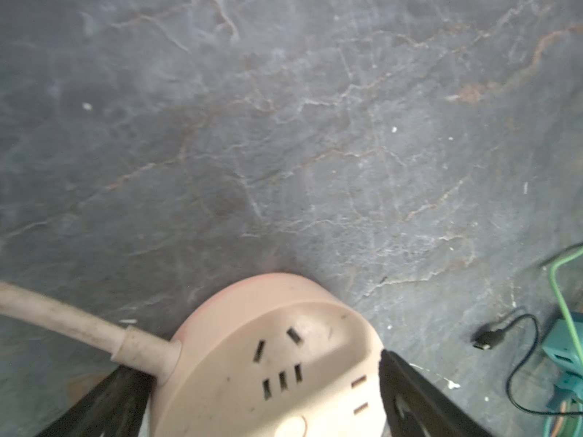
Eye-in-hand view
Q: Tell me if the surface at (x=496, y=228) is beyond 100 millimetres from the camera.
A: yes
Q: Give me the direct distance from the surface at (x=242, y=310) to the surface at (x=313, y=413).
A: 47 millimetres
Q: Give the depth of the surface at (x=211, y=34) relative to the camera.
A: 90 millimetres
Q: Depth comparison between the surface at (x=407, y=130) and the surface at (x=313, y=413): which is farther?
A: the surface at (x=407, y=130)
